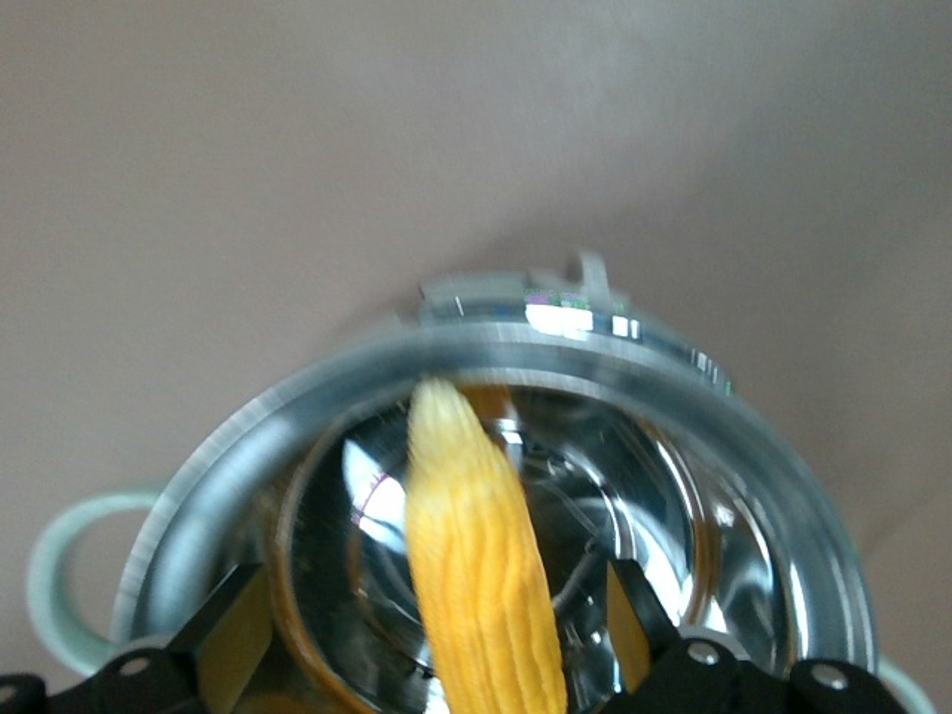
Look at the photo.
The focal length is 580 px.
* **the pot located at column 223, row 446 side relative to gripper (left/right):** left
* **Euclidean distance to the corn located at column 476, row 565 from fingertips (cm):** 1.1
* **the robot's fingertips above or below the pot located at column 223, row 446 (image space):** below
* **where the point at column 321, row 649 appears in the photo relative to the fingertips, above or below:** below
